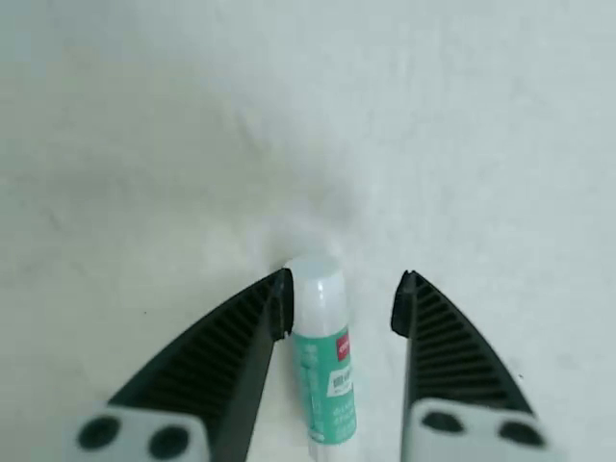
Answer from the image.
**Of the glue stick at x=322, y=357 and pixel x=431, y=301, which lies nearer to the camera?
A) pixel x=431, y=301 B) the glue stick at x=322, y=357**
A

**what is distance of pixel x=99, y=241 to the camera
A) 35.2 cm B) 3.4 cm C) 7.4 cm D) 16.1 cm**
D

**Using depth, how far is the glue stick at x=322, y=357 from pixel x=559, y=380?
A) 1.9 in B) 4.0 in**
B

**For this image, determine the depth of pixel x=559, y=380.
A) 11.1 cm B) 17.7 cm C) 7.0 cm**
B

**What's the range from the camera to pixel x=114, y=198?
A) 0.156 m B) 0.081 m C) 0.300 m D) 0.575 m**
A

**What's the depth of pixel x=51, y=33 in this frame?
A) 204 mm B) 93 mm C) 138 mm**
C

